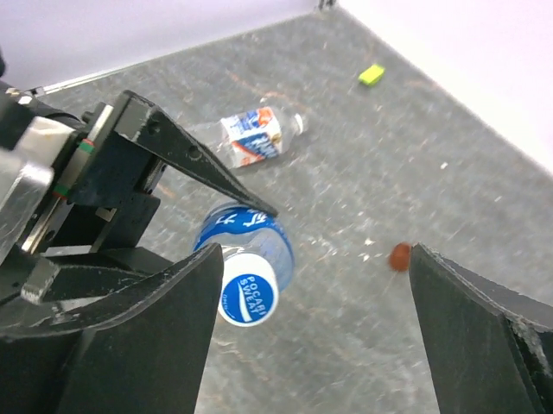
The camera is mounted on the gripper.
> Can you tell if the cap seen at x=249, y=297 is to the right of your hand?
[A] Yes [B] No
B
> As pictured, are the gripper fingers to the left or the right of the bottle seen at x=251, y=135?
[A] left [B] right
B
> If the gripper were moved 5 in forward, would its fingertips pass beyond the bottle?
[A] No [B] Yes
A
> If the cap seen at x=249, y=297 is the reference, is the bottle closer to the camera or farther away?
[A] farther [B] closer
A
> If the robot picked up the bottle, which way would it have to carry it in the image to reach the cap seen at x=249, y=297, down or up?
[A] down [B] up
A
